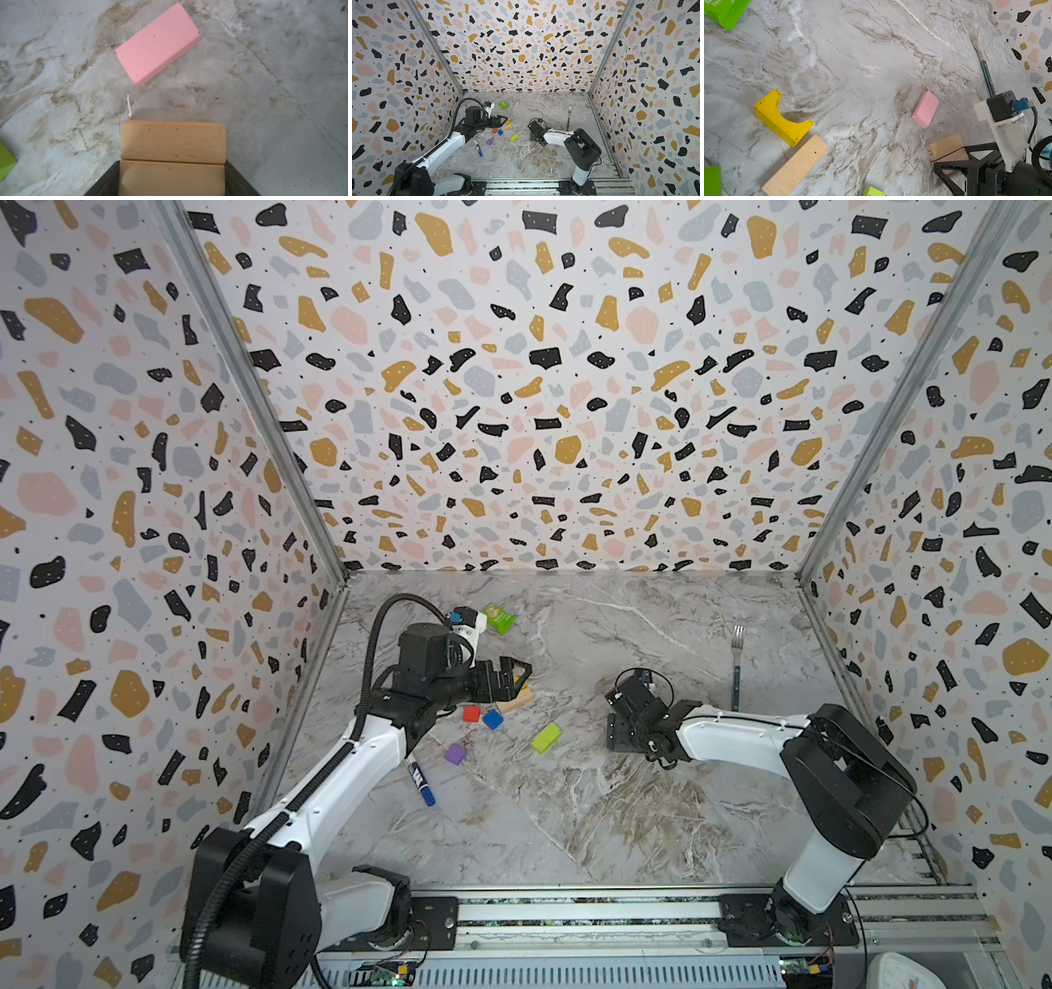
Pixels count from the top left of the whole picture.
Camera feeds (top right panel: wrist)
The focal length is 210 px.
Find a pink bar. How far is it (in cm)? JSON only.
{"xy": [925, 109], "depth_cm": 36.6}
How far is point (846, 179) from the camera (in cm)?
27.2
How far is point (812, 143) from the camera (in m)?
0.254
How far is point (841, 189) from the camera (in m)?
0.265
